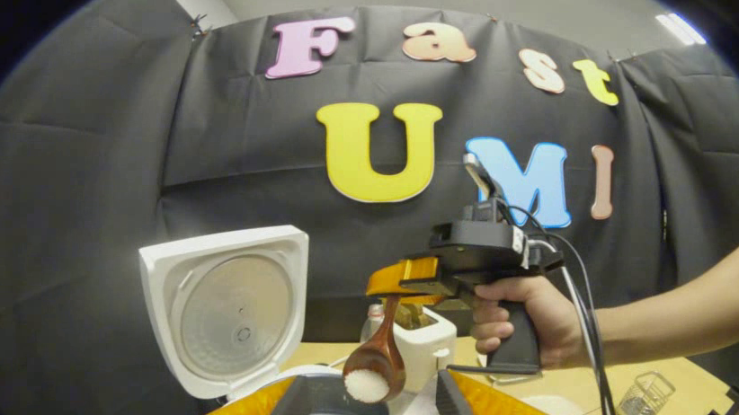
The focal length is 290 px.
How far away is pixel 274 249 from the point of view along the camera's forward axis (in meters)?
0.368

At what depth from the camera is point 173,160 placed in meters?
0.754

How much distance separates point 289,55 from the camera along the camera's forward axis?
2.638ft

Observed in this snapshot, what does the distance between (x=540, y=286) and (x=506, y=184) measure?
68.7 centimetres

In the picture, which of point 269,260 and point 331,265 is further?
point 331,265

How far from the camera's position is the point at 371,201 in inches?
31.74

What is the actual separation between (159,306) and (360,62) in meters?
0.893

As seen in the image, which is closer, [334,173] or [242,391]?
[242,391]

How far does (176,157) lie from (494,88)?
104.3cm

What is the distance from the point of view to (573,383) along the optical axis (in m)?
0.443

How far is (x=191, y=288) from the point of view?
10.07 inches

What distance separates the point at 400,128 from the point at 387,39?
39.5 centimetres

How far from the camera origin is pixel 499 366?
0.596 feet

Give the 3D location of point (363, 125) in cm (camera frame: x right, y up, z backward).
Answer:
(-1.7, 27.3, -80.2)

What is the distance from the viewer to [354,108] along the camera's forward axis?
0.801 metres

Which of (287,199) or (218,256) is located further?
(287,199)

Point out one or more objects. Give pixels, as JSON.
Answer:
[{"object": "clear wire holder", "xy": [645, 397]}, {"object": "wooden spoon", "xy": [375, 366]}]

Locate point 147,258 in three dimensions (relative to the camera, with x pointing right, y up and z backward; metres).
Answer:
(-0.211, -0.043, -0.209)
